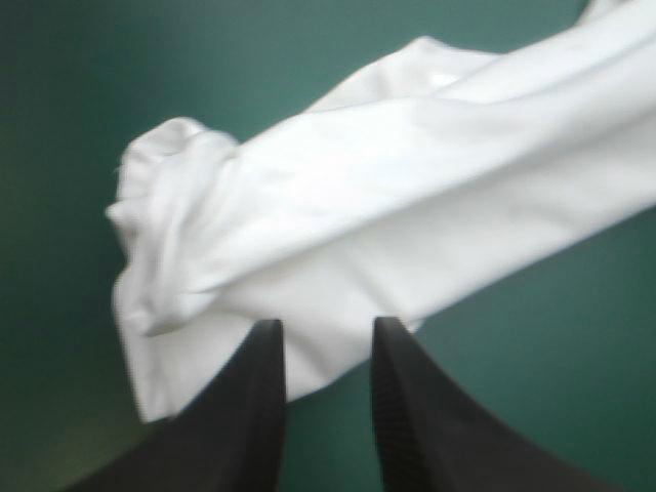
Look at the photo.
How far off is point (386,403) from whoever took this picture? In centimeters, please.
9.6 cm.
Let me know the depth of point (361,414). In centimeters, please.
25.9 cm.
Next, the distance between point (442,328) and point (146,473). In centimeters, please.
22.3 cm.
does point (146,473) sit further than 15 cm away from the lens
No.
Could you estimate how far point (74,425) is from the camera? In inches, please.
9.8 in.
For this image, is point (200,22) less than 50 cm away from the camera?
Yes.
